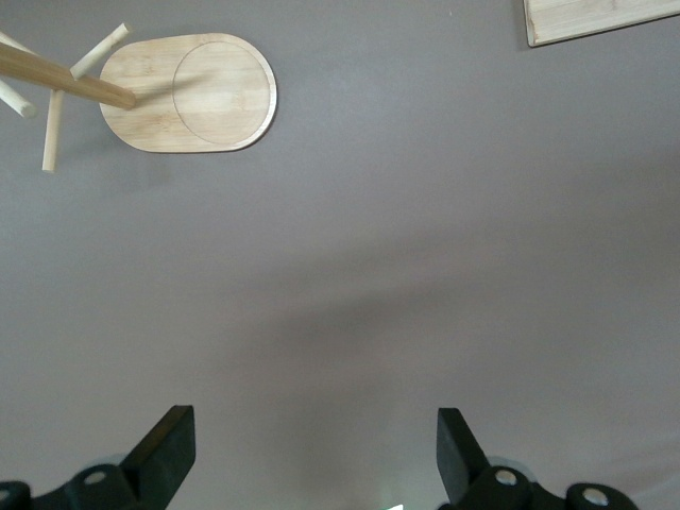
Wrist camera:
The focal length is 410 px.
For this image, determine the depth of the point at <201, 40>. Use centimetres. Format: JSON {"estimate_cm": 48.9}
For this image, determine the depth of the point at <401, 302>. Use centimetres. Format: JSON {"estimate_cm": 57.0}
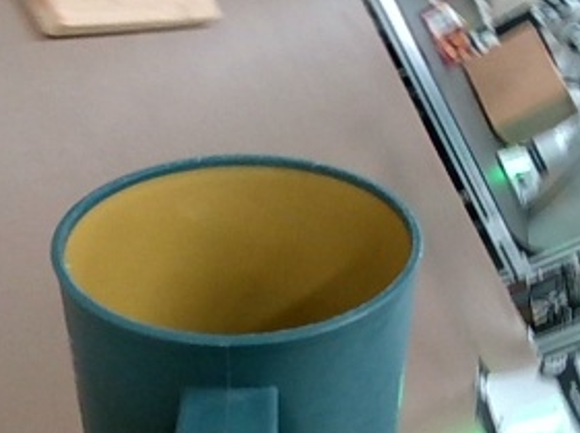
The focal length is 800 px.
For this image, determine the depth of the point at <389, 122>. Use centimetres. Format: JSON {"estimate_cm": 146.5}
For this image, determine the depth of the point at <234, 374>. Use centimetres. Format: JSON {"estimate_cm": 14.5}
